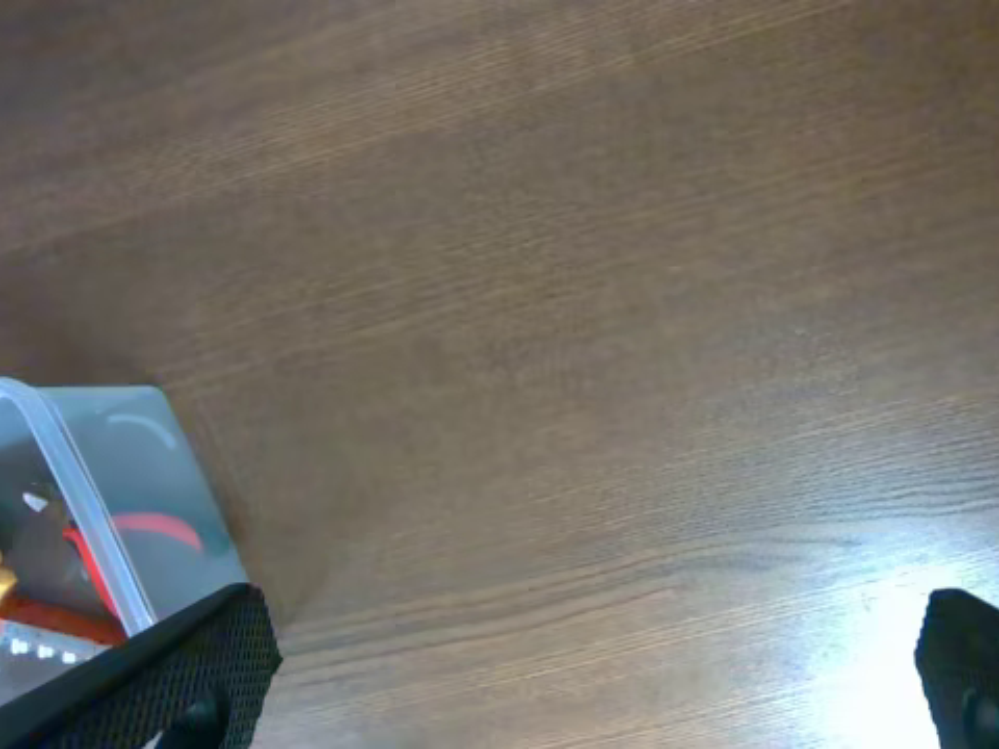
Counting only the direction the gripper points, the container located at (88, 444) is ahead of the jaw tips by 17 centimeters.
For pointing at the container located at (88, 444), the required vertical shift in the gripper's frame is down.
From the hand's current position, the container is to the left.
